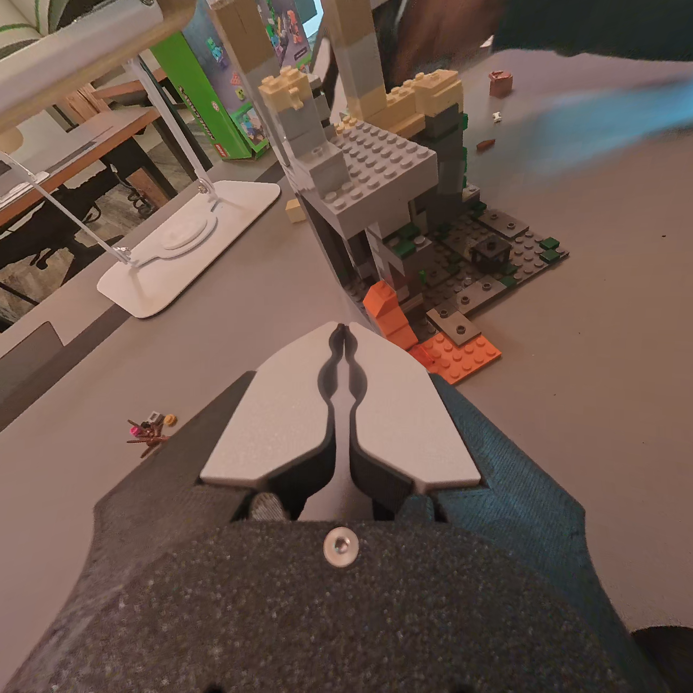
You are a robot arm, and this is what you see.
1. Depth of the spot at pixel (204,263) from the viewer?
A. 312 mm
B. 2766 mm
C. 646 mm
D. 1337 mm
A. 312 mm
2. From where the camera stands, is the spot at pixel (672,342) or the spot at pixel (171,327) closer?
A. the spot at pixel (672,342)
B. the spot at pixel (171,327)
A. the spot at pixel (672,342)
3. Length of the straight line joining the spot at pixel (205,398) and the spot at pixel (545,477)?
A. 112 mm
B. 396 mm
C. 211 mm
C. 211 mm
